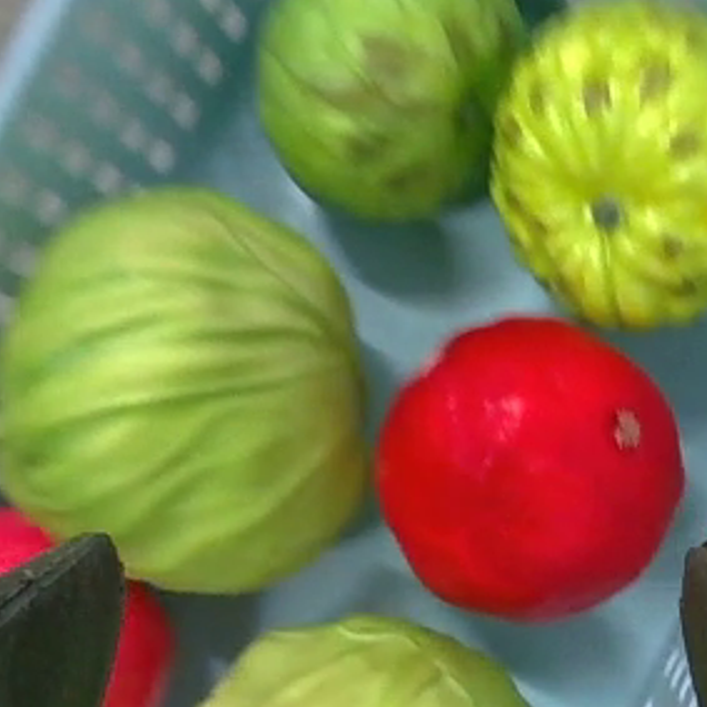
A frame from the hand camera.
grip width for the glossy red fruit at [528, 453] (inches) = 2.7
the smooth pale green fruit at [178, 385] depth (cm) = 20.2
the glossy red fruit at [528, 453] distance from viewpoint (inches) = 8.3
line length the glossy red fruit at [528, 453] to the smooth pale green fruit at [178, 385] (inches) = 2.9
